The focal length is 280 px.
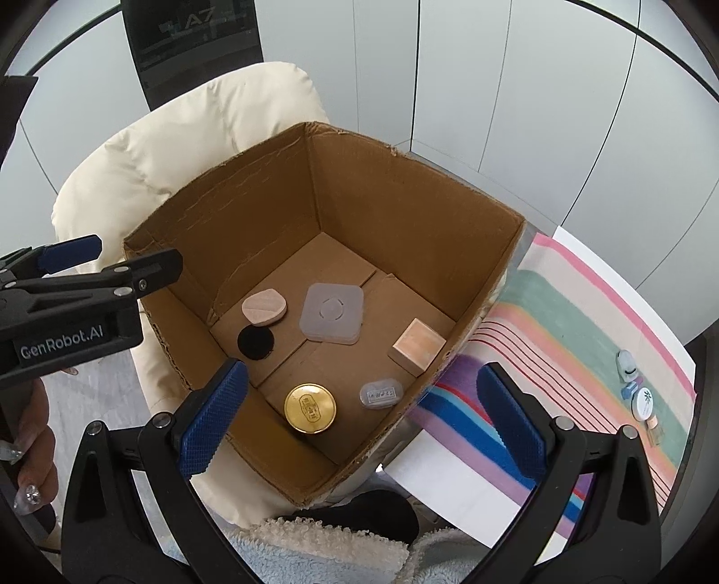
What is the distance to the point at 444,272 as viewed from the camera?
1.111 feet

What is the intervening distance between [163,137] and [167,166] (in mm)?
51

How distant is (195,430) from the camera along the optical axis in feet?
0.208

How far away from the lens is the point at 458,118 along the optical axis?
3.467 feet

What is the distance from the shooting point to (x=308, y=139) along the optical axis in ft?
1.097

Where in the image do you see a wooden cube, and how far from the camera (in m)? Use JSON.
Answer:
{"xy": [418, 346], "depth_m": 0.329}

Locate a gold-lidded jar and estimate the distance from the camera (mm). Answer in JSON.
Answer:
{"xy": [310, 408], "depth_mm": 274}

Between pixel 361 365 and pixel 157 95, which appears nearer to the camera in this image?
pixel 361 365

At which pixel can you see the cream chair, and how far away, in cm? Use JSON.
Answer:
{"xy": [180, 135], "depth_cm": 32.2}

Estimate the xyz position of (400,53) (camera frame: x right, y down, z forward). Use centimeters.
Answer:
(17.1, -100.6, 89.7)

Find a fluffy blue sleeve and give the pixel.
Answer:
(315, 553)

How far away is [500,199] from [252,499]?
137.4cm

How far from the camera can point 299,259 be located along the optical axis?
45.9 centimetres

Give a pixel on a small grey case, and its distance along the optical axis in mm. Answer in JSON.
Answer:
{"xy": [381, 394], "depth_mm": 330}

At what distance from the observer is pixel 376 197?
332 mm

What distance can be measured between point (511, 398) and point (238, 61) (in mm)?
965

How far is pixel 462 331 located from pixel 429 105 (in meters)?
1.336

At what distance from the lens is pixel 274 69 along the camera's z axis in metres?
0.364

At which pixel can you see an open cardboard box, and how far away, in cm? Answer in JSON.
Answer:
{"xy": [405, 189], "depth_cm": 29.2}

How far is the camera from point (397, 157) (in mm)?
267

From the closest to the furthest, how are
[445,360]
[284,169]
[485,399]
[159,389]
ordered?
[485,399]
[445,360]
[159,389]
[284,169]

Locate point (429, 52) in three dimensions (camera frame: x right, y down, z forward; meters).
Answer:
(0.307, -1.035, 0.899)

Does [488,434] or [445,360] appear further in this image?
[488,434]
